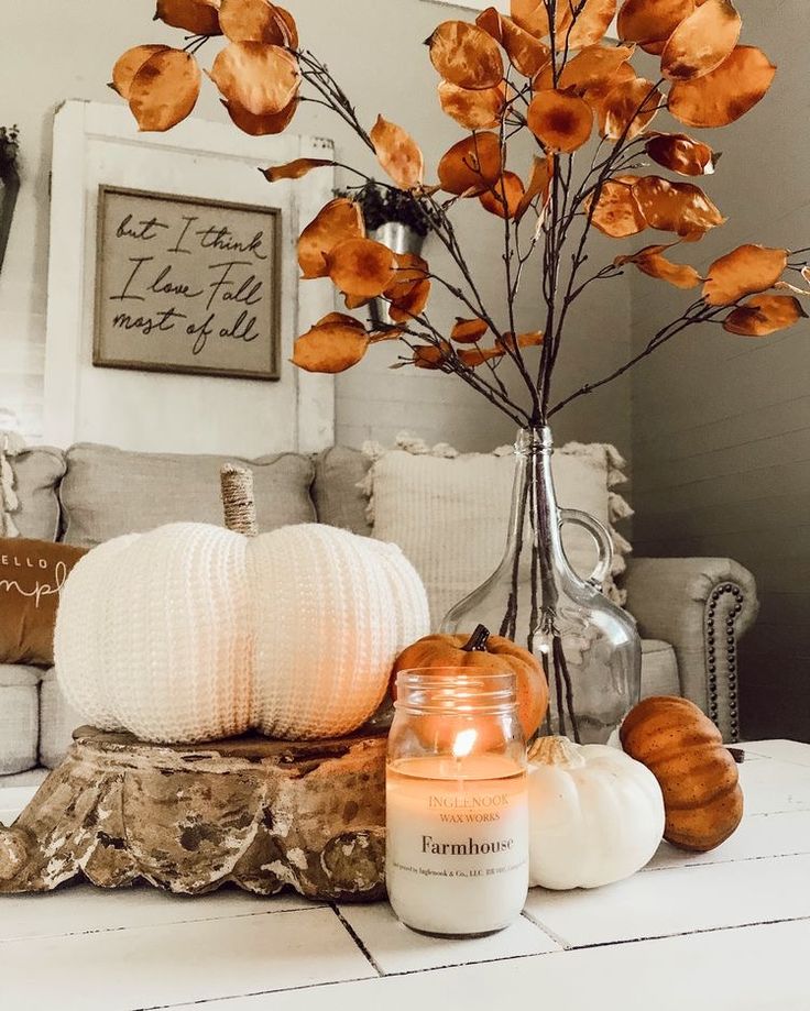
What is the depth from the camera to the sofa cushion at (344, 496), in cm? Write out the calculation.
Edges: (342, 445), (342, 528)
Real size across the line of sight ≈ 20.9 cm
Size in the image = 528 - 445 = 83 px
Focal length ≈ 880 px
Distance from the camera = focal length * real size / size in the image = 880 * 20.9 / 83 = 221.6 cm
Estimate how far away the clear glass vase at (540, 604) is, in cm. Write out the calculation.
Edges: (544, 425), (546, 731)
Real size across the line of sight ≈ 24.1 cm
Size in the image = sqrt((546 - 544)^2 + (731 - 425)^2) = 306 px
Distance from the camera = focal length * real size / size in the image = 880 * 24.1 / 306 = 69.3 cm
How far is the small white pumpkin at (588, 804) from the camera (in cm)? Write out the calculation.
Edges: (561, 736), (561, 890)
Real size across the line of sight ≈ 9.6 cm
Size in the image = 890 - 736 = 154 px
Distance from the camera = focal length * real size / size in the image = 880 * 9.6 / 154 = 54.9 cm
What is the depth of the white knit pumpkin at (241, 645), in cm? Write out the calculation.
Edges: (53, 631), (429, 631)
Real size across the line of sight ≈ 24.2 cm
Size in the image = 429 - 53 = 376 px
Distance from the camera = focal length * real size / size in the image = 880 * 24.2 / 376 = 56.6 cm
